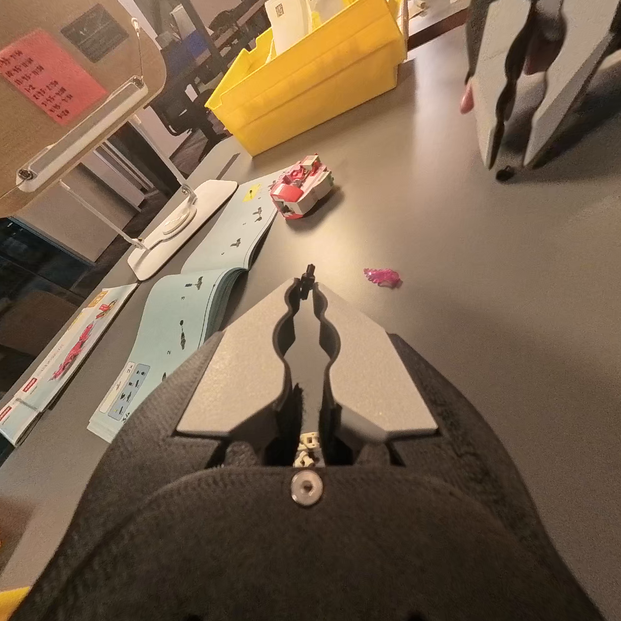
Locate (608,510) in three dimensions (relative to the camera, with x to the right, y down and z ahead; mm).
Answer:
(106, 71, 93)

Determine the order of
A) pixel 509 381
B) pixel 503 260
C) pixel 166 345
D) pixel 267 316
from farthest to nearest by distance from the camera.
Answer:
pixel 166 345 > pixel 503 260 > pixel 509 381 > pixel 267 316

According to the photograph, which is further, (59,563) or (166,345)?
(166,345)

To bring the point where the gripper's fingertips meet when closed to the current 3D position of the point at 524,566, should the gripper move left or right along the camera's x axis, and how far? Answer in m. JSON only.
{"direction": "right", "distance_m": 0.034}

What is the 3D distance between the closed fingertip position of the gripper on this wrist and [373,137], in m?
0.266

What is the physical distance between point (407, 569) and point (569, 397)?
0.399 feet

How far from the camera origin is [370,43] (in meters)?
0.321

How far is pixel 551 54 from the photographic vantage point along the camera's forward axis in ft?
0.626

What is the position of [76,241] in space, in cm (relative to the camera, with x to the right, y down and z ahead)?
(-283.4, -83.8, 316.0)

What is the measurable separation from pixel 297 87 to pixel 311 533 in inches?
19.16

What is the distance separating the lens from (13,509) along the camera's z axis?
0.815ft

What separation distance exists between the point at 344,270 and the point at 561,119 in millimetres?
162

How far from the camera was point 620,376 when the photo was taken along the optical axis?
110 millimetres

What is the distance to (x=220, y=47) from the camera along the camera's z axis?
181.2cm

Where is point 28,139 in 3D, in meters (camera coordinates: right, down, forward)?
(-0.341, -0.207, 0.315)

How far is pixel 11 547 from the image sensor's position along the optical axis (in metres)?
0.222

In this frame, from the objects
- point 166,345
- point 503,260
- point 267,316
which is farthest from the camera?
point 166,345

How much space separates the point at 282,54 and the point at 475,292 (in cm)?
39.5

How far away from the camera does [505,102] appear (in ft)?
0.603

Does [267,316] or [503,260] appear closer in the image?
[267,316]

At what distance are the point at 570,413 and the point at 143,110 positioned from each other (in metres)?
4.786

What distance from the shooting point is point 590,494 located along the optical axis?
9.7 centimetres

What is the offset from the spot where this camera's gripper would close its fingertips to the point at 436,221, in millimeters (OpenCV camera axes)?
(97, -54, 49)

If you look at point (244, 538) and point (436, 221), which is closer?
point (244, 538)

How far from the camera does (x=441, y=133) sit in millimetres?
258

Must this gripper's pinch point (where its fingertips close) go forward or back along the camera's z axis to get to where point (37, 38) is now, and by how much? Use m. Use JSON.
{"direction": "forward", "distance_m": 0.162}

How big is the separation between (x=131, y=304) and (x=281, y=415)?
0.404m
